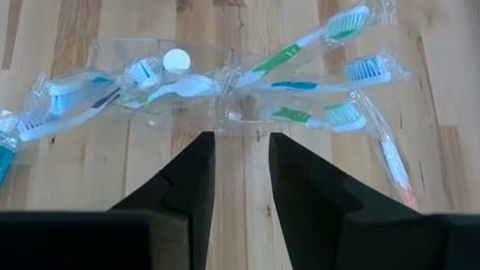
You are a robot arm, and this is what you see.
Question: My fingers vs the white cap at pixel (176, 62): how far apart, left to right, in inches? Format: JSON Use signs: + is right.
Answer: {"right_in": -1.6}

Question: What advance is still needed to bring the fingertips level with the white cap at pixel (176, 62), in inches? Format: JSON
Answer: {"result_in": 6.5}

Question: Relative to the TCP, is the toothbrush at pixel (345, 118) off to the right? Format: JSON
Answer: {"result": true}

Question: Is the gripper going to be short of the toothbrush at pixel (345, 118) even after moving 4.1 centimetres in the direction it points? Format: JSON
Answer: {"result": true}

